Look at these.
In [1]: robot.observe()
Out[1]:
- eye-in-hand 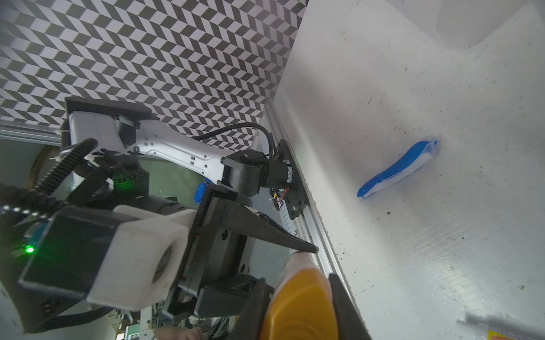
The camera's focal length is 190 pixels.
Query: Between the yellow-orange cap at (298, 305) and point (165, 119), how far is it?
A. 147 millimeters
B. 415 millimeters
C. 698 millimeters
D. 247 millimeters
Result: C. 698 millimeters
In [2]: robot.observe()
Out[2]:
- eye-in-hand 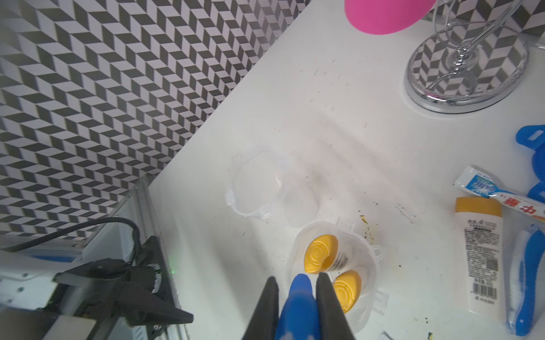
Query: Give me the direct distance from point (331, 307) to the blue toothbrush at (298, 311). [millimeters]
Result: 12 millimeters
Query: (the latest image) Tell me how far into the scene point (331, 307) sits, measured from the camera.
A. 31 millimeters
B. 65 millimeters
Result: B. 65 millimeters
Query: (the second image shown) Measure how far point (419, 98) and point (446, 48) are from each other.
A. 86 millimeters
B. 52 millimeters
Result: A. 86 millimeters
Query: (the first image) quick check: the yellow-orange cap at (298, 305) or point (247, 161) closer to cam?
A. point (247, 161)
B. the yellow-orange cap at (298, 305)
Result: B. the yellow-orange cap at (298, 305)
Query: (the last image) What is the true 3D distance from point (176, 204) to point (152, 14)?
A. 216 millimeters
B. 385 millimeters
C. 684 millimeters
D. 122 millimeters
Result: B. 385 millimeters
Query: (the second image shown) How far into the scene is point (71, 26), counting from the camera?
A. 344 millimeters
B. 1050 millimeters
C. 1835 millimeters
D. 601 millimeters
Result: A. 344 millimeters
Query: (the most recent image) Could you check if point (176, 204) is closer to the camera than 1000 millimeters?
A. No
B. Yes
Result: B. Yes
